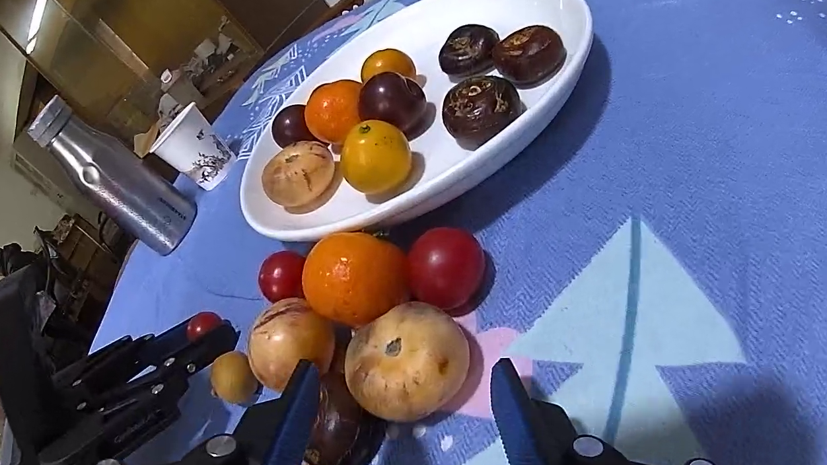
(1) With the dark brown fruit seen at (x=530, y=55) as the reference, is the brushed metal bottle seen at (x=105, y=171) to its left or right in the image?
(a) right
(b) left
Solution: (b)
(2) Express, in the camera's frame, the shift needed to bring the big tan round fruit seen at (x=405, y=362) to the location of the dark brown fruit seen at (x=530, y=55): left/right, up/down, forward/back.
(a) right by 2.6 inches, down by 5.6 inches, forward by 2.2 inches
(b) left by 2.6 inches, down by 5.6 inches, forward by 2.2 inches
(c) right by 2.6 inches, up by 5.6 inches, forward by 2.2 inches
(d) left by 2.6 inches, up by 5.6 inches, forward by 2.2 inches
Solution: (c)
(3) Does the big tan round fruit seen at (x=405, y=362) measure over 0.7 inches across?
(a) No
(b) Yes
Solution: (b)
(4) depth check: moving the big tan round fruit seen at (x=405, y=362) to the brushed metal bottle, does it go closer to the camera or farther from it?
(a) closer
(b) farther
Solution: (b)
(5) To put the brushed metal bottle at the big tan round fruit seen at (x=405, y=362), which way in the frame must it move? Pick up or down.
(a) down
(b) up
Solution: (a)
